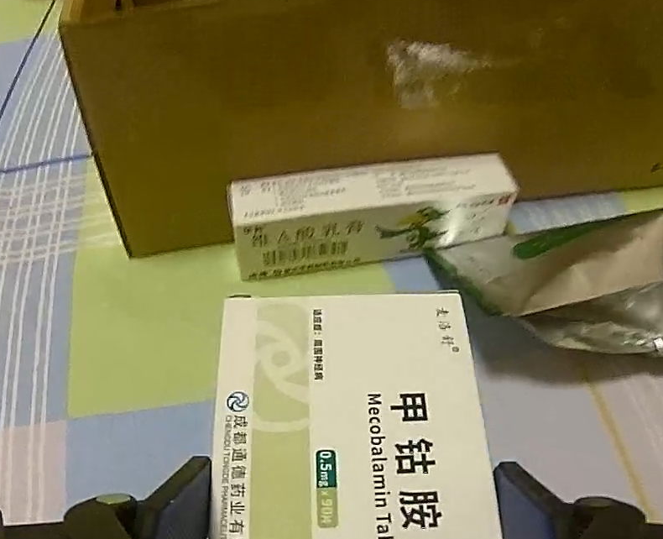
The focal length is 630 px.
**depth of the crumpled foil pouch at (645, 289)
Report lengths in mm.**
230 millimetres

**Can you tell me which is farther away, the white tablet box at (357, 467) or the open cardboard box at (411, 70)?**
the open cardboard box

**What's the spatial distance between point (539, 345) and the open cardboard box at (411, 70), in mm?**
128 millimetres

**How far do you reckon the crumpled foil pouch at (645, 289) is from the white tablet box at (357, 467), in mm?**
152 millimetres

**how far is point (425, 345) from point (494, 216) in real life
Report lengths in mm.**
131 millimetres

**How far away does point (425, 345) sit from the point where this was shot, in mm?**
169 millimetres

**Estimate how far from the lens point (588, 356) is. Report lengths in mm.**
258 millimetres

**Looking from the camera, how much further away is point (46, 68) than point (539, 345), in mm?**
149 millimetres

